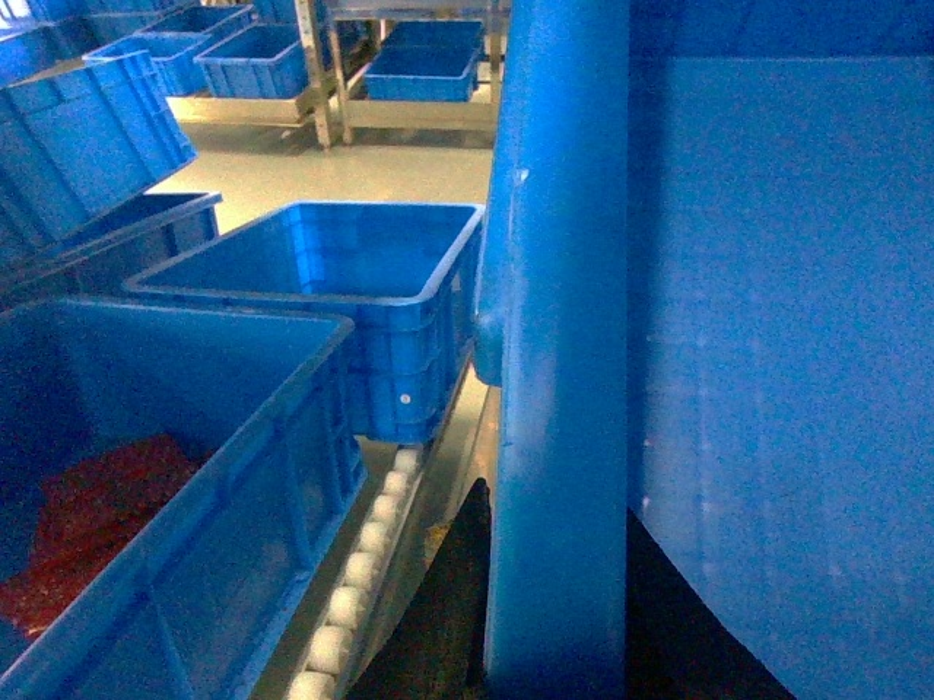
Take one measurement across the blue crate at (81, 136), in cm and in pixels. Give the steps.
True size: about 17.5 cm
Edge pixels: (65, 74), (102, 213)
Size in pixels = sqrt((102 - 65)^2 + (213 - 74)^2) = 144 px
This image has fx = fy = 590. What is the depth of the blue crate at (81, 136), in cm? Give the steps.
Distance = focal length * true size / size in pixels = 590 * 17.5 / 144 = 71.7 cm
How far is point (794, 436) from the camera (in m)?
0.223
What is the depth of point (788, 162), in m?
0.262
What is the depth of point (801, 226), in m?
0.252
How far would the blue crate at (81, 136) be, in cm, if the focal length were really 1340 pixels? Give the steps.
Distance = focal length * true size / size in pixels = 1340 * 17.5 / 144 = 162.8 cm
